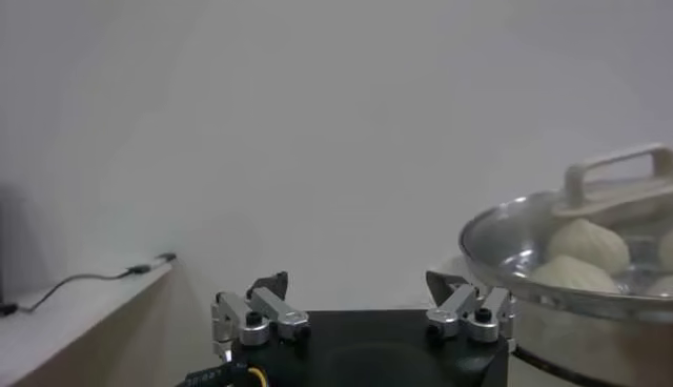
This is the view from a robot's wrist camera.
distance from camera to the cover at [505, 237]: 42 centimeters
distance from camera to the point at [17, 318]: 54 centimeters
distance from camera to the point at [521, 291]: 26 centimeters
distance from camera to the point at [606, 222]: 40 centimeters
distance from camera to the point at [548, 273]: 32 centimeters
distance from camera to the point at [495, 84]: 60 centimeters
